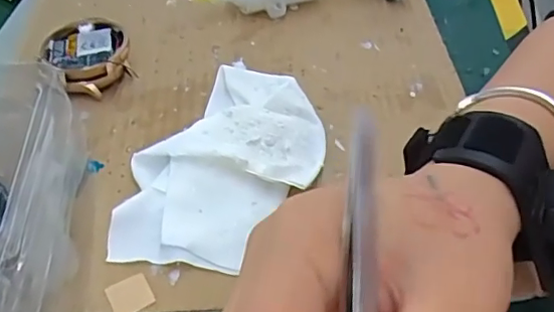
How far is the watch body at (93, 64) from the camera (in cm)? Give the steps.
Edges: (64, 78), (127, 37)
Actual size ≈ 4.0 cm
Size in pixels = √((127 - 64)² + (78 - 37)²) = 75 px
Focal length ≈ 560 px
Distance = focal length · actual size / size in pixels = 560 · 4.0 / 75 = 29.9 cm
